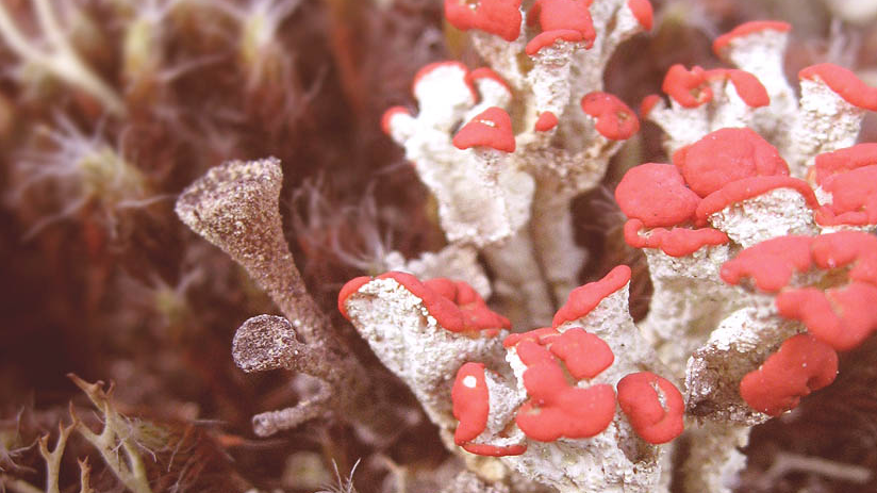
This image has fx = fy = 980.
**Question:** how far between the cup-shaped lichen podetium seen at column 255, row 237 and the red fruiting body cluster seen at column 779, row 260
**Answer:** ~2 cm

**Question:** Camera-to-red fruiting body cluster seen at column 779, row 260 range?
**Answer:** ~3 cm

